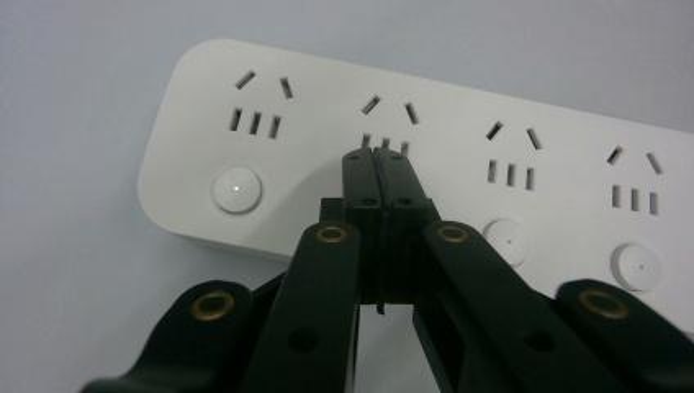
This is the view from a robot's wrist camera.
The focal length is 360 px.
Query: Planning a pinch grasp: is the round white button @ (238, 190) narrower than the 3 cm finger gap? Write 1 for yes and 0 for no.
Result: 1
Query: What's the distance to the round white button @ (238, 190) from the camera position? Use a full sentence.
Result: The z-distance from the camera to the round white button @ (238, 190) is 108 mm.
